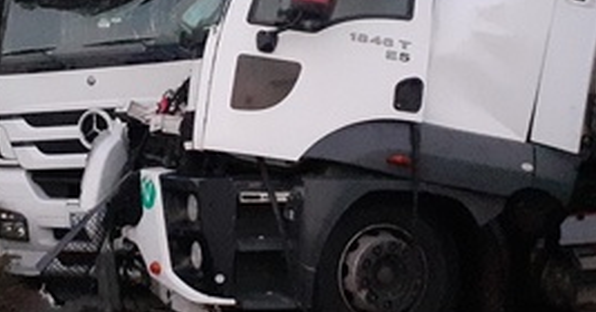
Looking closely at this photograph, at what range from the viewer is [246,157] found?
275 inches

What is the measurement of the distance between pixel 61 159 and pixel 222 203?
303 centimetres

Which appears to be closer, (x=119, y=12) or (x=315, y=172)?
(x=315, y=172)

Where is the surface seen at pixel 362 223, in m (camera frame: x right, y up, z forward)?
(0.32, -0.34, 7.19)

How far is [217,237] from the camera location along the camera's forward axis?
6940 millimetres

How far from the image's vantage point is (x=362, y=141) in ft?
23.1

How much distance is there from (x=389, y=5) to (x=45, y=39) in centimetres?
358

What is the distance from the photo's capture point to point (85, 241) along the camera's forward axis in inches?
312

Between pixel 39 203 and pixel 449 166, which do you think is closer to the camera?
pixel 449 166

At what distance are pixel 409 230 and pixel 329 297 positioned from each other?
0.58 metres

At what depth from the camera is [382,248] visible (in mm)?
7210

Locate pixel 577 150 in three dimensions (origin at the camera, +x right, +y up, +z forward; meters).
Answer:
(1.48, 0.03, 7.64)

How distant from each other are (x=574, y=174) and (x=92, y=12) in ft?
12.7

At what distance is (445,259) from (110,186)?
1.92 metres

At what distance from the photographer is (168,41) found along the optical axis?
951 cm

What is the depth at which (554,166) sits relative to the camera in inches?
297

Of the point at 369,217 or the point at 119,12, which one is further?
the point at 119,12

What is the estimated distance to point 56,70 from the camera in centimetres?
980

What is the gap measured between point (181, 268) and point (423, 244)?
125 cm

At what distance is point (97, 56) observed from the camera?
968 cm

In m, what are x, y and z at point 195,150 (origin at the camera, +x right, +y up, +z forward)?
(-0.52, 0.03, 7.11)
